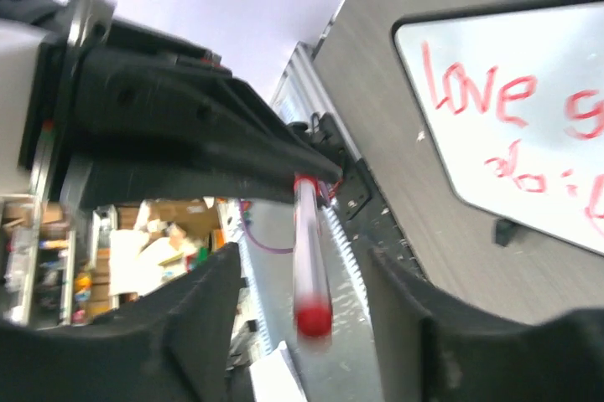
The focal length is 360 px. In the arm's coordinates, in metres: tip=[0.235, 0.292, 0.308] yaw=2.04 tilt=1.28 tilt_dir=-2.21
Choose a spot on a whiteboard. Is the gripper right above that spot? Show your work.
Whiteboard: pixel (540, 83)
Going straight down, the gripper lands at: (589, 255)
Gap right in the picture: about 0.036 m, after correcting for the viewing angle (in raw pixels, the point is left of the landing spot)
Gap up in the picture: about 0.102 m
Picture right, in the arm's axes = (cos(yaw), sin(yaw)) = (cos(2.04), sin(2.04)) = (-0.452, 0.892)
Picture up, in the arm's axes = (-sin(yaw), cos(yaw)) = (-0.892, -0.452)
Move = gap right * picture right + gap up * picture up = 0.036 * (-0.452, 0.892) + 0.102 * (-0.892, -0.452) = (-0.107, -0.014) m
Goal = tip + move = (0.235, 0.292) + (-0.107, -0.014) = (0.128, 0.278) m
Distance to move = sqrt((-0.107)^2 + (-0.014)^2) = 0.108 m
Lined up (within 0.02 m)? 0.108 >= 0.02, so no
